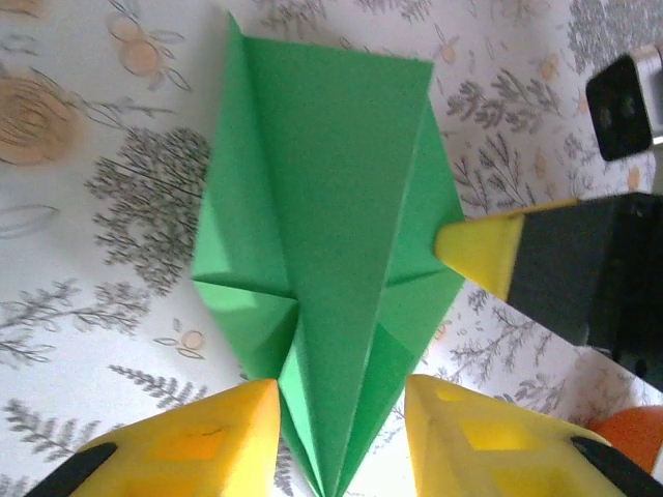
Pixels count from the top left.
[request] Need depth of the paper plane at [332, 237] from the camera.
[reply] Approximately 5.7 inches.
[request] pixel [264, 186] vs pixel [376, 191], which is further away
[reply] Pixel [264, 186] sits farther back.
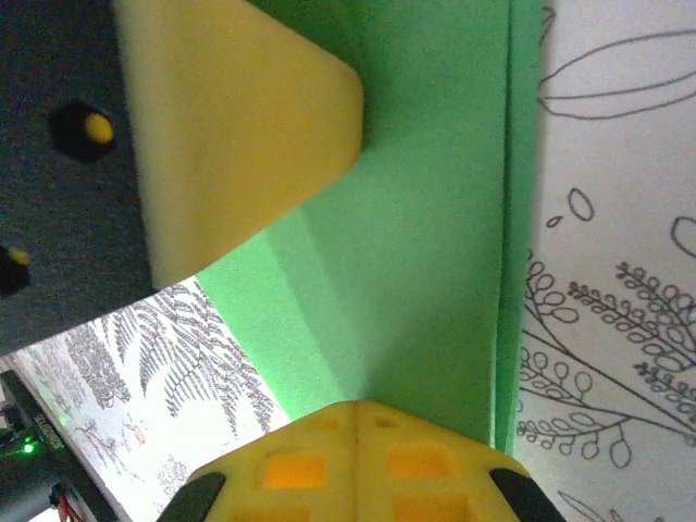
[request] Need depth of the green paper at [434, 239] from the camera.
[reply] Approximately 2.8 inches.
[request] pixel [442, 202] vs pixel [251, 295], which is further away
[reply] Pixel [251, 295] sits farther back.
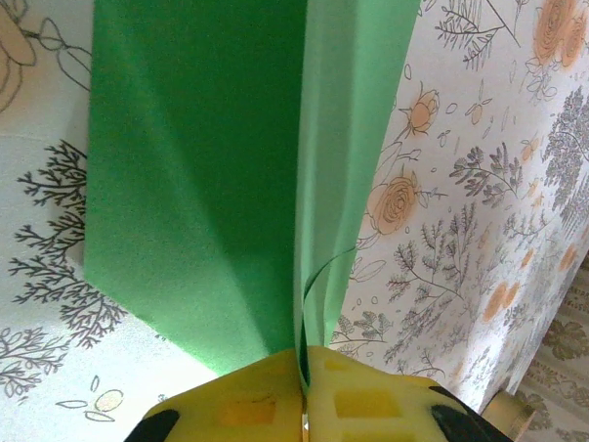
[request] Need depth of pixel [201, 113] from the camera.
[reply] Approximately 3.5 inches.
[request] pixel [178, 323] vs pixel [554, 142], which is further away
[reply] Pixel [554, 142] sits farther back.
